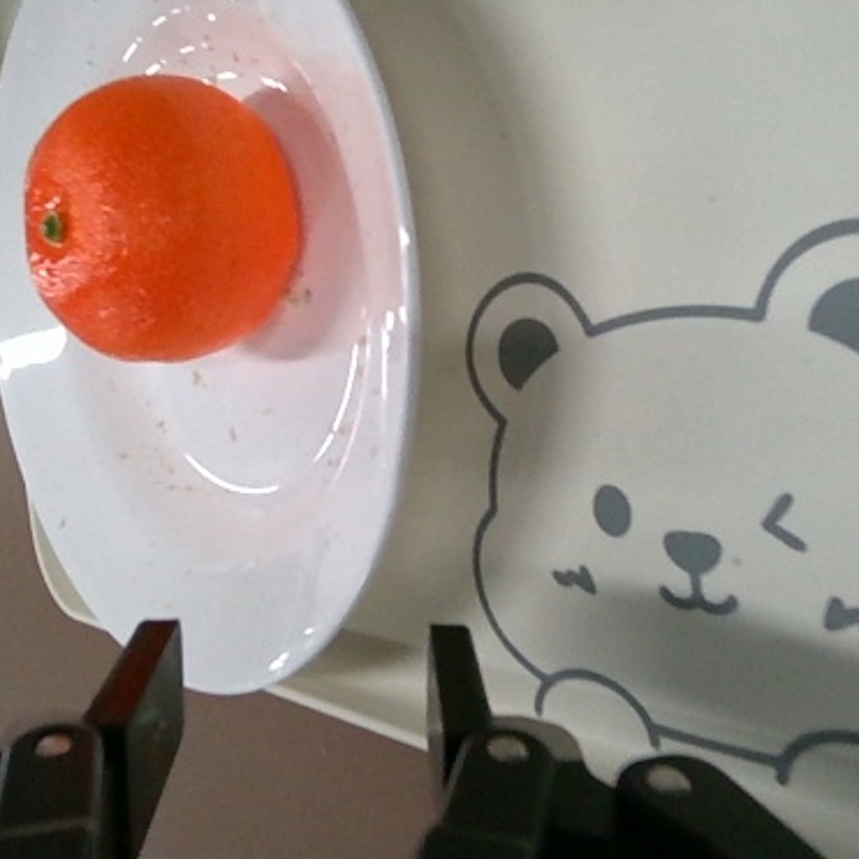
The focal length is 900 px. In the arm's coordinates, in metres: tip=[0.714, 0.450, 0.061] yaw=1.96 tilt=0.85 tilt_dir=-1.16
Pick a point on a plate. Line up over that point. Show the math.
Plate: at (195, 552)
Going straight down, the gripper lands at: (525, 580)
Offset right in the picture: about -0.115 m
Offset up in the picture: about -0.019 m (measured in the arm's xy plane; from this camera angle, the point appears above the landing spot)
Picture right, in the arm's axes = (cos(yaw), sin(yaw)) = (cos(1.96), sin(1.96)) = (-0.379, 0.925)
Picture up, in the arm's axes = (-sin(yaw), cos(yaw)) = (-0.925, -0.379)
Move = offset right * picture right + offset up * picture up = -0.115 * (-0.379, 0.925) + (-0.019) * (-0.925, -0.379) = (0.061, -0.099) m
New position = tip + move = (0.714, 0.450) + (0.061, -0.099) = (0.775, 0.351) m
Length of the move = sqrt(0.061^2 + (-0.099)^2) = 0.116 m
Lined up before the move (within 0.02 m)? 0.116 >= 0.02, so no
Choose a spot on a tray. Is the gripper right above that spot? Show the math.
Tray: at (730, 137)
Going straight down, the gripper lands at: (525, 580)
Offset right in the picture: about 0.045 m
Offset up in the picture: about 0.096 m
Picture right, in the arm's axes = (cos(yaw), sin(yaw)) = (cos(1.96), sin(1.96)) = (-0.379, 0.925)
Picture up, in the arm's axes = (-sin(yaw), cos(yaw)) = (-0.925, -0.379)
Move = offset right * picture right + offset up * picture up = 0.045 * (-0.379, 0.925) + 0.096 * (-0.925, -0.379) = (-0.106, 0.005) m
New position = tip + move = (0.714, 0.450) + (-0.106, 0.005) = (0.608, 0.455) m
Length of the move = sqrt((-0.106)^2 + 0.005^2) = 0.106 m
Lined up (within 0.02 m)? 0.106 >= 0.02, so no
